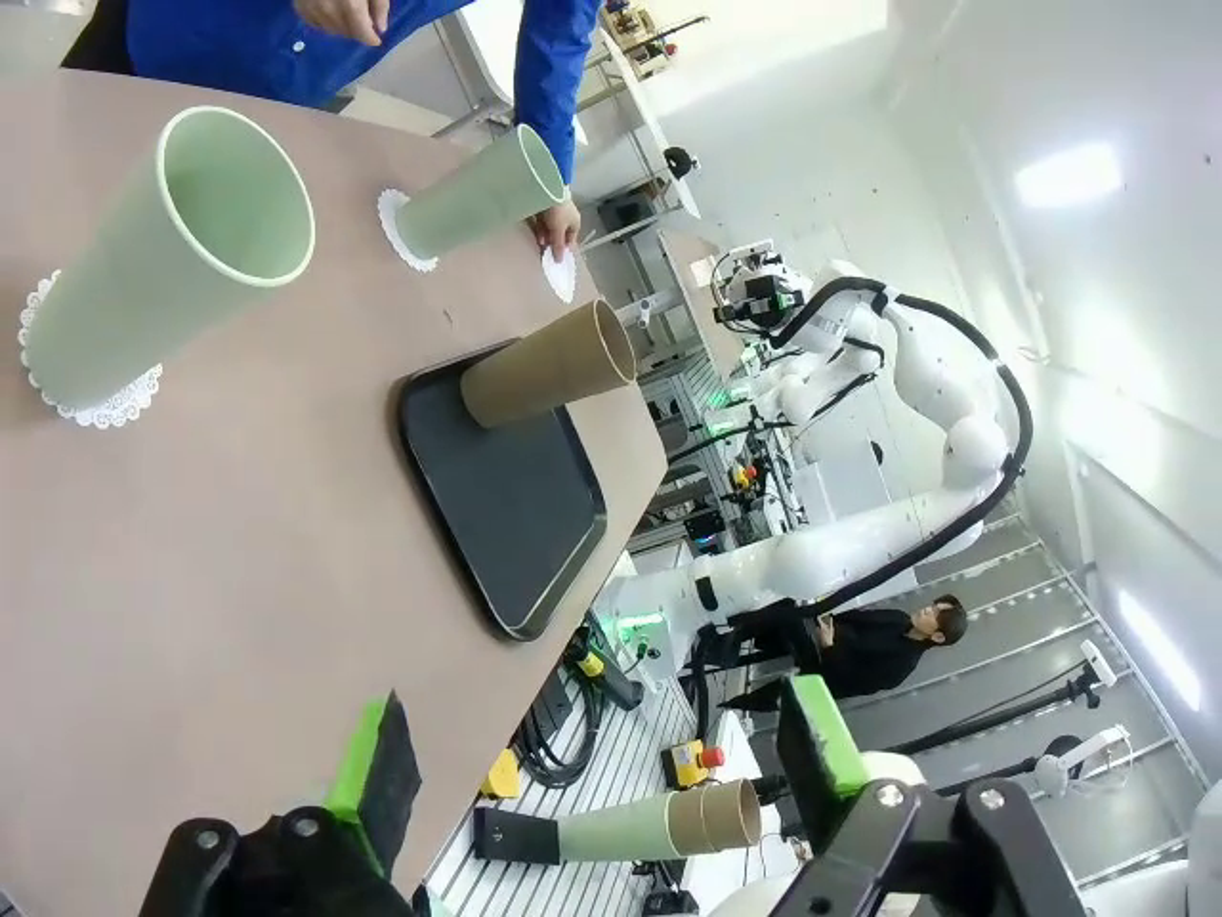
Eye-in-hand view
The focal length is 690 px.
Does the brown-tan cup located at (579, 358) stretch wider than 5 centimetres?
Yes
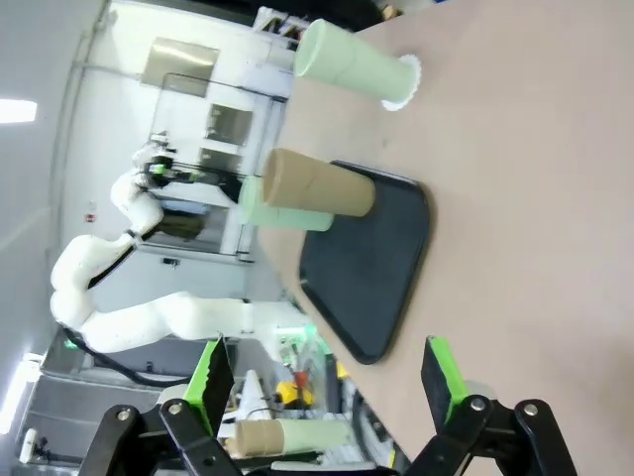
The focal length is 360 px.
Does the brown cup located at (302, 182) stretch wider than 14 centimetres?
No
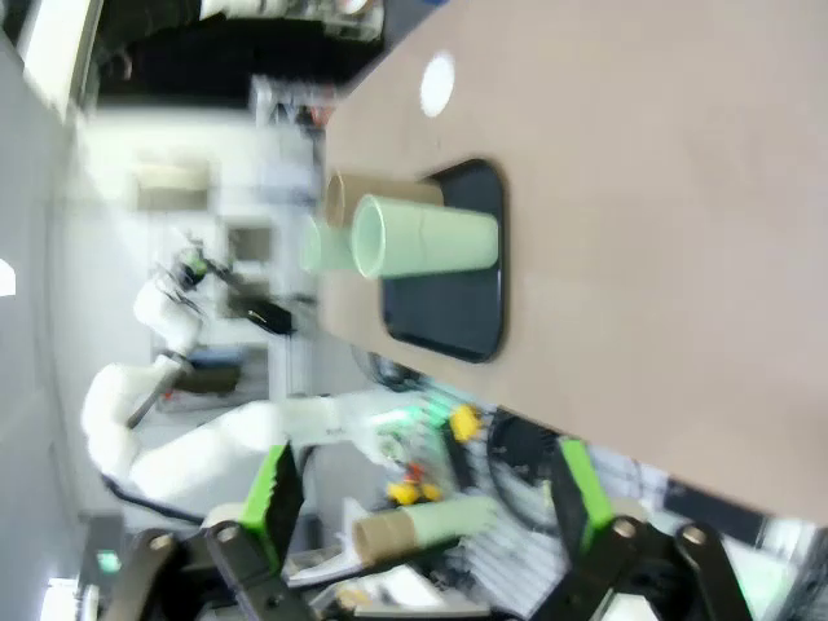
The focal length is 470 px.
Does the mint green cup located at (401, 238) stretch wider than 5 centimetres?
Yes
